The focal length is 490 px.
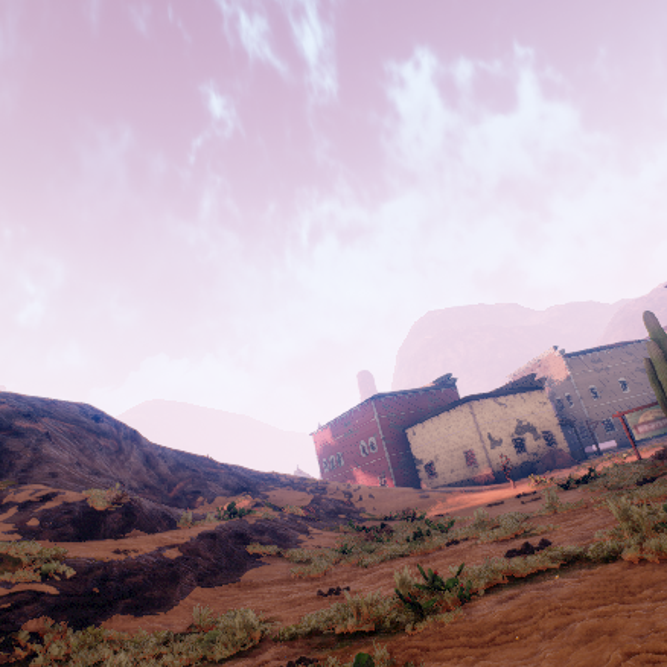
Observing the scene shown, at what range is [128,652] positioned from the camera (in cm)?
671

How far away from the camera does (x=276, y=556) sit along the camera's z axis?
13478 millimetres

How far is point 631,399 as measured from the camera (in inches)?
2230

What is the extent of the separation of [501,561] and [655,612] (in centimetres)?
304

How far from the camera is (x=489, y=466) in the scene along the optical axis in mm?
40722

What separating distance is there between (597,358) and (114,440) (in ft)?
177

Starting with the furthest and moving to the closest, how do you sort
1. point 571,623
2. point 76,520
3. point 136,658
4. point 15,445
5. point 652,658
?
point 15,445
point 76,520
point 136,658
point 571,623
point 652,658

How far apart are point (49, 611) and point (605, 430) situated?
194 feet

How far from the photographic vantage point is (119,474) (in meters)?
23.3

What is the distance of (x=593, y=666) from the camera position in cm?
324

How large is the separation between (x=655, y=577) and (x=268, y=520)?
583 inches

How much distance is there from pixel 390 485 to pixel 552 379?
25.9m

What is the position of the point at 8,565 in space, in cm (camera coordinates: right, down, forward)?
(-605, 433, 926)

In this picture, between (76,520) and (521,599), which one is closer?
(521,599)

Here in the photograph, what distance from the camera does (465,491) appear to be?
3176 cm

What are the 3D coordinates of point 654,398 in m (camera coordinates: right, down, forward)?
(37.64, 7.62, 57.01)

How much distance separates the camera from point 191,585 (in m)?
10.2

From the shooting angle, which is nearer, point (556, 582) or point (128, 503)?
point (556, 582)

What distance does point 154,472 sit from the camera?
86.6ft

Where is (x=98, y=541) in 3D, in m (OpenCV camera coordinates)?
(-5.77, 5.11, 12.18)

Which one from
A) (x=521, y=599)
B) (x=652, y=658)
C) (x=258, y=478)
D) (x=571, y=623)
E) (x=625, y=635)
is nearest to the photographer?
(x=652, y=658)

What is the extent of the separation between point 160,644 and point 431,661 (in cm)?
459
